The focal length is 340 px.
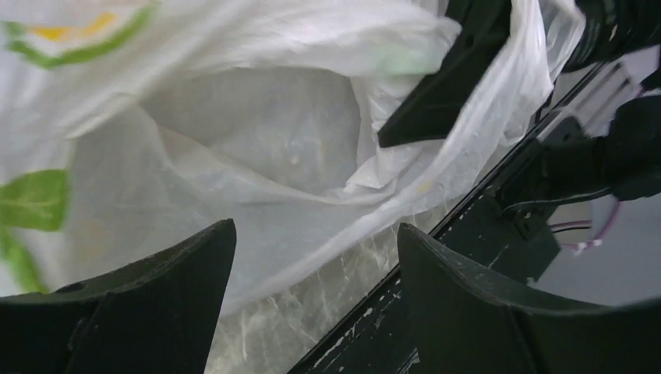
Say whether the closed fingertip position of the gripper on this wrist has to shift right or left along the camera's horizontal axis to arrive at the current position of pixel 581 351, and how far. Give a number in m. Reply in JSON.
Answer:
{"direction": "right", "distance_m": 0.041}

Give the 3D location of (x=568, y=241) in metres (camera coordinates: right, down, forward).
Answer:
(0.299, 0.066, 0.417)

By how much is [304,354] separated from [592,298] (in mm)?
381

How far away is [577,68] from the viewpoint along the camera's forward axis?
21.4 cm

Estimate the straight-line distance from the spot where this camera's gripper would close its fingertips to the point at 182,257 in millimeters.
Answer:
63

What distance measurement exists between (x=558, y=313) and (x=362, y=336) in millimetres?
268

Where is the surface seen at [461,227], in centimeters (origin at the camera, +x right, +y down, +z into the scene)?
(13.7, 4.0, 35.1)

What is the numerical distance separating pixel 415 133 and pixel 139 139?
19.5cm

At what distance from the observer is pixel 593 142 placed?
0.351m

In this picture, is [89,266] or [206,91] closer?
[89,266]

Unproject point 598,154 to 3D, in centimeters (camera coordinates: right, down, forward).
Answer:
(27.5, -3.5, 34.1)

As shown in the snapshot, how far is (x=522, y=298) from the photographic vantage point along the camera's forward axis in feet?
0.228

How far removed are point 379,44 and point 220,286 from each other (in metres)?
0.146

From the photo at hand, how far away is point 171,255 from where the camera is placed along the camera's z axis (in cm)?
10.0

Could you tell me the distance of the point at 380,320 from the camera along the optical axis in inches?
11.72

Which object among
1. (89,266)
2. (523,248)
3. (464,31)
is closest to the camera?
(464,31)

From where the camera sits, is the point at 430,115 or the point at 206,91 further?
the point at 206,91

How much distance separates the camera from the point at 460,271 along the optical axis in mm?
89

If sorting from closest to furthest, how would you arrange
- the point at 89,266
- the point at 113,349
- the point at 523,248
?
1. the point at 113,349
2. the point at 89,266
3. the point at 523,248

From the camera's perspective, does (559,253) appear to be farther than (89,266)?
Yes

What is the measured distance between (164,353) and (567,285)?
464 mm

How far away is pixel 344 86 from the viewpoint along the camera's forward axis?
314 millimetres

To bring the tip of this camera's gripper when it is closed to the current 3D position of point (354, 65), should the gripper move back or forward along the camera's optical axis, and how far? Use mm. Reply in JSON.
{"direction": "forward", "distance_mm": 34}

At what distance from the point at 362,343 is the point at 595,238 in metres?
0.360

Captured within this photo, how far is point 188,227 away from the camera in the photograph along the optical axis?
0.249 metres

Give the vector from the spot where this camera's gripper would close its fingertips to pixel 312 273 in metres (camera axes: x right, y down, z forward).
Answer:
(-0.008, 0.053, 0.133)

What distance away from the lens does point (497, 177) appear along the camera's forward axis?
0.382 m
